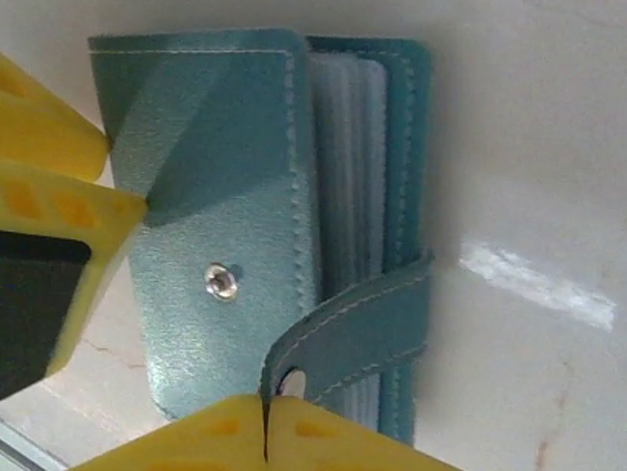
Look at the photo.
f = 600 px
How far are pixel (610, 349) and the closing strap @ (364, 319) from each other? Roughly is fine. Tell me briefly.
Measured point to point, pixel (610, 349) and the closing strap @ (364, 319) are 2 inches apart.
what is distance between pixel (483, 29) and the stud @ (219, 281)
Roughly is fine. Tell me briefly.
The real-world distance between pixel (483, 29) and the stud @ (219, 281) is approximately 3 inches.
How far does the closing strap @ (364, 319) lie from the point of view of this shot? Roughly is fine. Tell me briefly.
The camera is separated from the closing strap @ (364, 319) by 5 inches.
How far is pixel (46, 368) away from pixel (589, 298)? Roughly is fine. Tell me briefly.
The distance from pixel (46, 368) to pixel (589, 298) is 4 inches.
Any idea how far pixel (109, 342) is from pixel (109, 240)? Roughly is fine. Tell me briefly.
Pixel (109, 342) and pixel (109, 240) sit about 4 inches from each other.
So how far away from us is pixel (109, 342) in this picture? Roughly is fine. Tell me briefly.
The z-distance from the camera to pixel (109, 342) is 8 inches.
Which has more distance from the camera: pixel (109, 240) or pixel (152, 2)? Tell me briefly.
Of the two, pixel (152, 2) and pixel (109, 240), the farther is pixel (152, 2).
